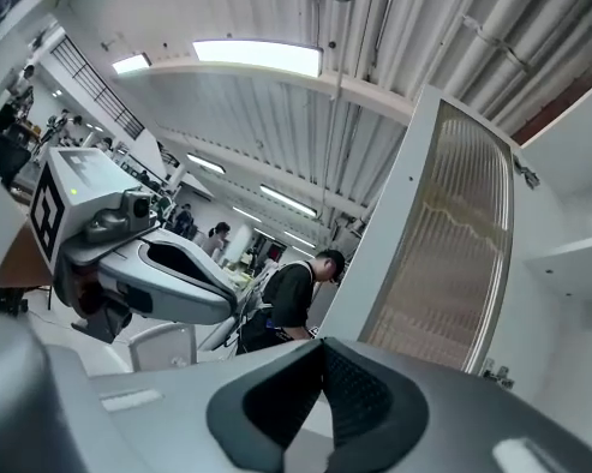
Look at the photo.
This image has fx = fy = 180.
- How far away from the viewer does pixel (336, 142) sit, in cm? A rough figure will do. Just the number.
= 209
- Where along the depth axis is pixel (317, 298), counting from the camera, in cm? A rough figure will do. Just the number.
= 235
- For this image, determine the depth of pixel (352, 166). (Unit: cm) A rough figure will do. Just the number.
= 235
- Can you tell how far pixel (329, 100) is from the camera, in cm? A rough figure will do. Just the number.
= 159
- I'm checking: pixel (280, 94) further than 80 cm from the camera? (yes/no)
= Yes.
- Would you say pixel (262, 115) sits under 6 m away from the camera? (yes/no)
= Yes.
